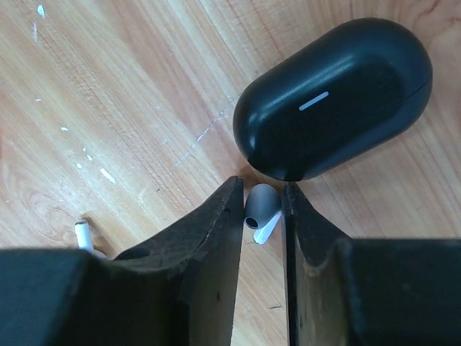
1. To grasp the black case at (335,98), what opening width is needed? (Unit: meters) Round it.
0.04
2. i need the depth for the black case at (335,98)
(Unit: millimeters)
107
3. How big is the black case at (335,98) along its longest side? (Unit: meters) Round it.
0.07
